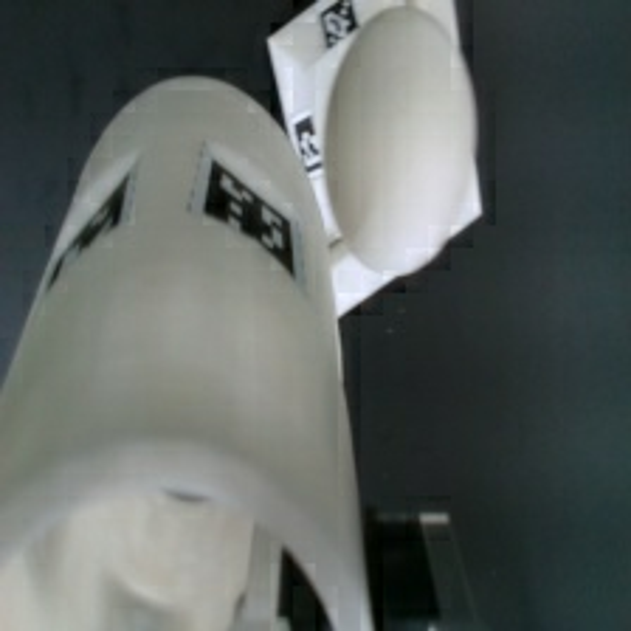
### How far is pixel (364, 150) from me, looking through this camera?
172 millimeters.

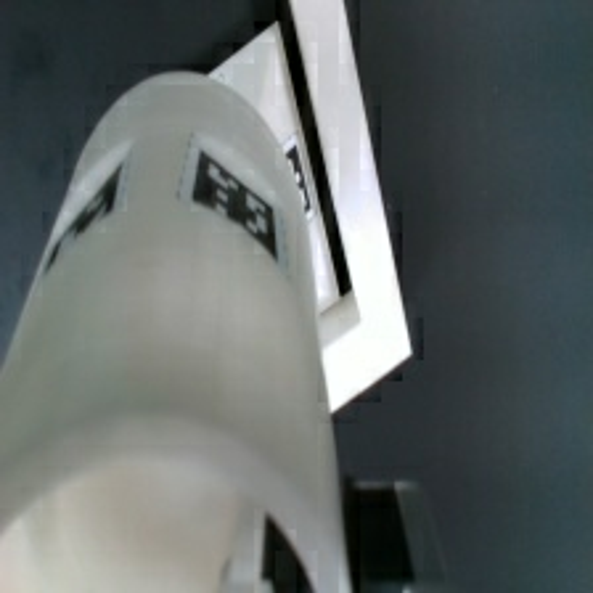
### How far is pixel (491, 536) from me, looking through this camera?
265 millimeters.

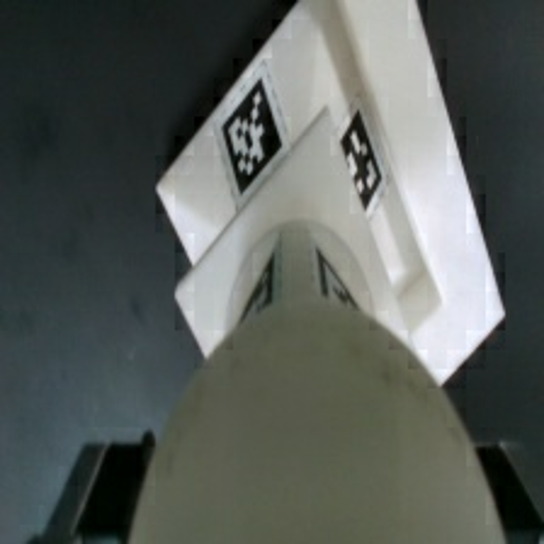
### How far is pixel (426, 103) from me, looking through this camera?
140 millimeters.

